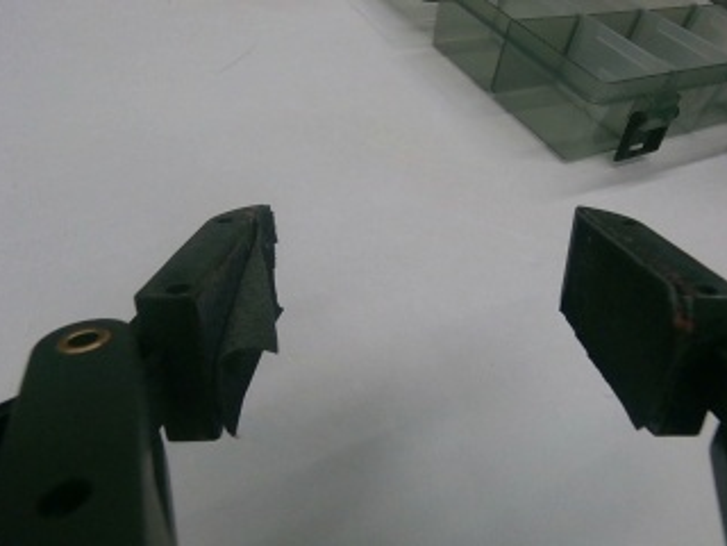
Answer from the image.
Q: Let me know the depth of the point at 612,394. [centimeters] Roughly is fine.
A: 15 cm.
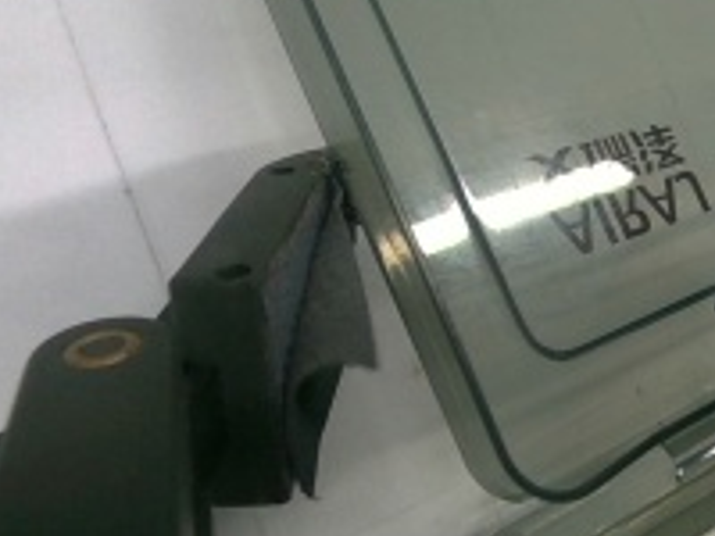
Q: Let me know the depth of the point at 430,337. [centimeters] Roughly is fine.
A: 11 cm.
